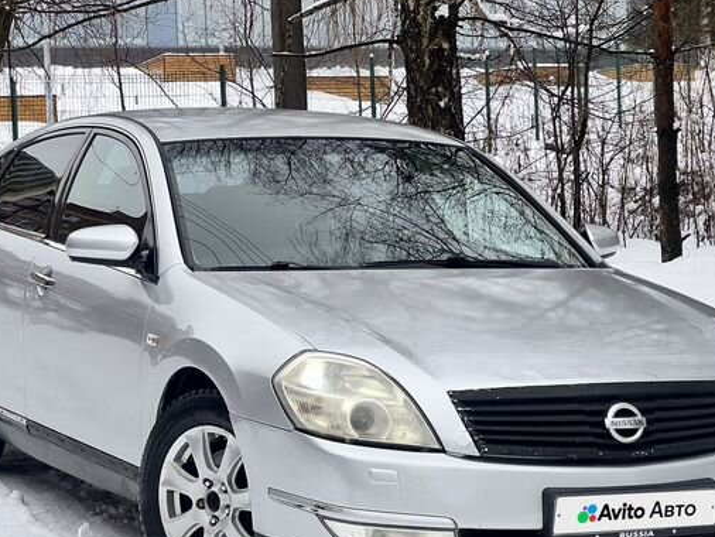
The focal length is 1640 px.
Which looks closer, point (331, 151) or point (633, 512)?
point (633, 512)

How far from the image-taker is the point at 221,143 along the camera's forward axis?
5.88 meters

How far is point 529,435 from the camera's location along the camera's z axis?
4.35 metres

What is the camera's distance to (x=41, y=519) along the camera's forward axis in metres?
6.14

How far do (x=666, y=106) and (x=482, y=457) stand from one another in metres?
9.78

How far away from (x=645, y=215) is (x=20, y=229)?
11177 mm

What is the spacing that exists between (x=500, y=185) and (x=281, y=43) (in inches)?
502

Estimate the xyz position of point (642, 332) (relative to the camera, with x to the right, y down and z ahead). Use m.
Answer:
(0.85, 0.19, 4.88)

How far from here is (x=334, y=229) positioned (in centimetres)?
549

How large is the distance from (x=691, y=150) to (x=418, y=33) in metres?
6.16

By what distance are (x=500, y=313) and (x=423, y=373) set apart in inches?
22.3

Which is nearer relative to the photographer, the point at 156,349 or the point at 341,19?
the point at 156,349

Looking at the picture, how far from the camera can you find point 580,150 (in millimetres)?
14849

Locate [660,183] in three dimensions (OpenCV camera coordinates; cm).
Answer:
(257, -73, 1394)

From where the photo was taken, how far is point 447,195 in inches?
232

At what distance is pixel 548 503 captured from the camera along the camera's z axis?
14.2ft

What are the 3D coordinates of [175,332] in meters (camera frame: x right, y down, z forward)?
(-0.55, 0.20, 5.00)

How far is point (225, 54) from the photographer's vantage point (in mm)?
27454

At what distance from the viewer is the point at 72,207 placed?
6.17 metres

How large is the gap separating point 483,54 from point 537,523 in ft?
38.1

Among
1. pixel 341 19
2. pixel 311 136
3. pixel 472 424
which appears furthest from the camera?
pixel 341 19

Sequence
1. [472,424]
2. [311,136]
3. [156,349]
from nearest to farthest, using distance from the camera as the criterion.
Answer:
[472,424]
[156,349]
[311,136]

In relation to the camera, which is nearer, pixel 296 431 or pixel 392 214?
pixel 296 431
